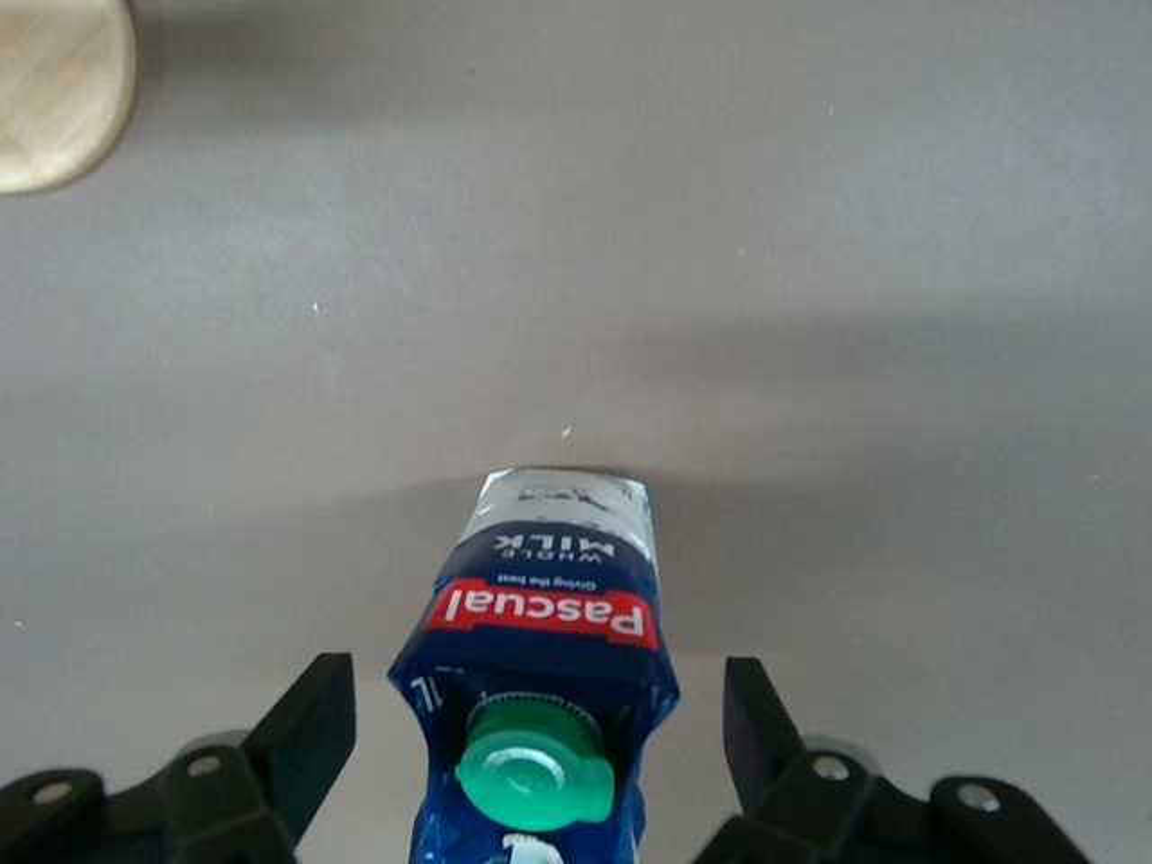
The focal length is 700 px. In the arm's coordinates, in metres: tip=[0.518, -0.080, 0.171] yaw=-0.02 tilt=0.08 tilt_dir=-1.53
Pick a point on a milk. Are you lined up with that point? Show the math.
Milk: pixel (544, 695)
Where the gripper would land: (537, 703)
Error right in the image ≈ 0.003 m
Error up in the image ≈ 0.007 m
Image right, in the arm's axes = (cos(yaw), sin(yaw)) = (cos(-0.02), sin(-0.02)) = (1.000, -0.020)
Image up, in the arm's axes = (-sin(yaw), cos(yaw)) = (0.020, 1.000)
Move = error right · image right + error up · image up = 0.003 · (1.000, -0.020) + 0.007 · (0.020, 1.000) = (0.003, 0.007) m
Target = tip + move = (0.518, -0.080) + (0.003, 0.007) = (0.521, -0.073) m
Length of the move = √(0.003² + 0.007²) = 0.008 m
Lined up (within 0.02 m)? 0.008 < 0.02, so yes
